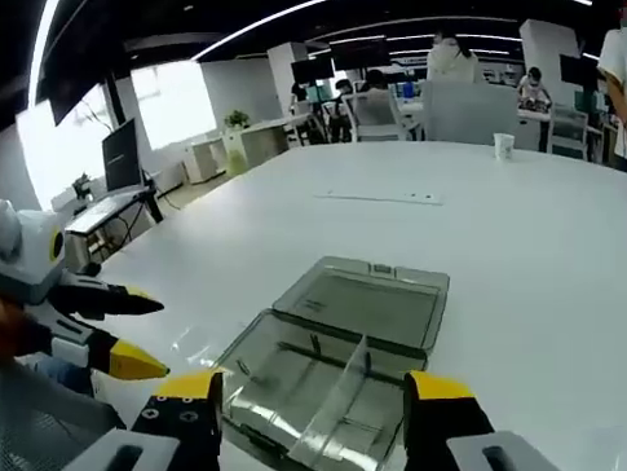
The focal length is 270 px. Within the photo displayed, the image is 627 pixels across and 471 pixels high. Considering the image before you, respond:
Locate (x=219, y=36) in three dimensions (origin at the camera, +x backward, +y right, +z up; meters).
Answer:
(-3.919, -1.725, 3.804)

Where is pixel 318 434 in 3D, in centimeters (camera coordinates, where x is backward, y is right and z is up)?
(-16.4, 0.5, -14.8)

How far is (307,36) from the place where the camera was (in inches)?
196.54

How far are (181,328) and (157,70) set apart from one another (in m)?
5.628

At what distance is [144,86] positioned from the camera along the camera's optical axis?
377.8 cm

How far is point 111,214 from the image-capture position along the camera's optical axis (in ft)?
2.099

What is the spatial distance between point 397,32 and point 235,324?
655.2cm

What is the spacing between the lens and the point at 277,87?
5800mm

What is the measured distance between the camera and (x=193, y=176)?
455.7 centimetres

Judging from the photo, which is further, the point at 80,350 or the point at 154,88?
the point at 154,88

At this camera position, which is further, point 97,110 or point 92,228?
point 97,110

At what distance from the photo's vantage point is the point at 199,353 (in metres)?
0.279

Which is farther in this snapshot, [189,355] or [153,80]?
[153,80]

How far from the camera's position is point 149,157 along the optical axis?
4.125 m

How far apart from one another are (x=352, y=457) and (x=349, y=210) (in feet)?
1.473

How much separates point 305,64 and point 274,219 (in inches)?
150.98

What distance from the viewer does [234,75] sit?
17.155ft
